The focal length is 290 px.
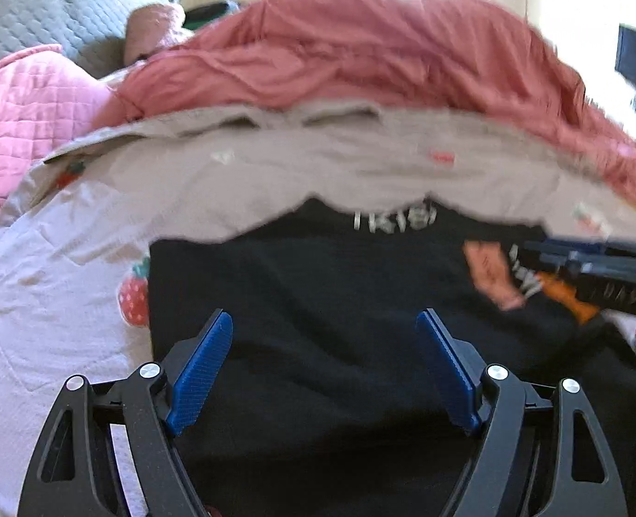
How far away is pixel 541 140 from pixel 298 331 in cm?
71.3

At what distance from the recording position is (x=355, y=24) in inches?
17.05

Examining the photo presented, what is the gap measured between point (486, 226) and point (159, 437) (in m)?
0.315

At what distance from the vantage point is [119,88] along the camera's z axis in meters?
0.475

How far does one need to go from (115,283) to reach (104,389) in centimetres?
16.8

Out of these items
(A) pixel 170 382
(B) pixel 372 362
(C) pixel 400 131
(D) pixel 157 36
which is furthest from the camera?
(D) pixel 157 36

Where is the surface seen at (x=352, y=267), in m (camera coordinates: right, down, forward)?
(0.024, 0.006, 0.195)

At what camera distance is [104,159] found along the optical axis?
31.9cm

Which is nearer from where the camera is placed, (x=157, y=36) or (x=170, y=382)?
(x=170, y=382)

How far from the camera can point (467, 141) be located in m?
0.455

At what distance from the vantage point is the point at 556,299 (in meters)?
0.176

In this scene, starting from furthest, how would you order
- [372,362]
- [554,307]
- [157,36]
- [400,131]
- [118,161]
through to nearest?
[157,36] > [400,131] > [118,161] > [554,307] > [372,362]

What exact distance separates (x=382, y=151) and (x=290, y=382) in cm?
34.9

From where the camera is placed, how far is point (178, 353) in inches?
3.29

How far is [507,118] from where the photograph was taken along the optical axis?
19.27 inches

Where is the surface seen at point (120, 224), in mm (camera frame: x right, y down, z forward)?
(-206, -32, 245)

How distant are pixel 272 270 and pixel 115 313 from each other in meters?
0.131

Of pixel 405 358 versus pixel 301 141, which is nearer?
pixel 405 358

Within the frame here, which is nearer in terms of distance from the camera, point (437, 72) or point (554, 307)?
point (554, 307)

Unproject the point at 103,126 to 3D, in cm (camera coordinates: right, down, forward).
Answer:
(-45.2, -26.6, 42.5)

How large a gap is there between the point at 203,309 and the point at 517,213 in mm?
372

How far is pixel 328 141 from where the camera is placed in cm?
40.4

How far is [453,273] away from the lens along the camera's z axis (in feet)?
0.653
